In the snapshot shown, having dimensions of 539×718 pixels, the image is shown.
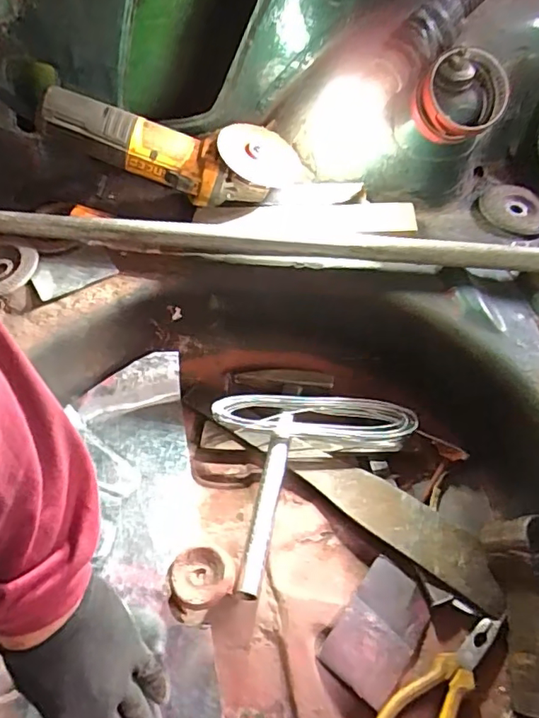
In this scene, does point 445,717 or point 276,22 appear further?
point 276,22

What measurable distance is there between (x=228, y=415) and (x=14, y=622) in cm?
30.0

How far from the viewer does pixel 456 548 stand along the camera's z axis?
52.7 centimetres

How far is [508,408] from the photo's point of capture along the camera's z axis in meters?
0.524

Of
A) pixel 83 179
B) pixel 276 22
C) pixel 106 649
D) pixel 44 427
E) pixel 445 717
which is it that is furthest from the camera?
pixel 83 179

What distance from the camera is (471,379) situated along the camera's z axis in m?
0.558

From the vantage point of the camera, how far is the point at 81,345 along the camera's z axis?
617 mm

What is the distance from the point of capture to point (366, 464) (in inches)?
23.94

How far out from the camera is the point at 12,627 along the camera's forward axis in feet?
1.211

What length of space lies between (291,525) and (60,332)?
32.5 centimetres

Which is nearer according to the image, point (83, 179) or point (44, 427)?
point (44, 427)

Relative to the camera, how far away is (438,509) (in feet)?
1.842

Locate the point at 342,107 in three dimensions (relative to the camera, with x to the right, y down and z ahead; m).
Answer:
(0.080, -0.278, 0.594)

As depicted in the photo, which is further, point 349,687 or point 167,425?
point 167,425

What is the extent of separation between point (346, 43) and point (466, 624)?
615 millimetres

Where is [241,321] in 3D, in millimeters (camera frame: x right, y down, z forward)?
(-34, -46, 661)

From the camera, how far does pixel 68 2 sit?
0.559 meters

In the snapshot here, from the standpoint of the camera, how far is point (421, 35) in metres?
0.504

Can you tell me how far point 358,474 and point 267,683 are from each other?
217mm

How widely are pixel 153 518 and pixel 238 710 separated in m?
0.193

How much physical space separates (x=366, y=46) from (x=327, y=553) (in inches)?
20.97

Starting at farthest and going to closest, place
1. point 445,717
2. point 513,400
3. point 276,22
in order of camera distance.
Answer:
point 276,22 → point 513,400 → point 445,717

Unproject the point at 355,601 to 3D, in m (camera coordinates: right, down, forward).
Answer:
(0.081, 0.229, 0.510)
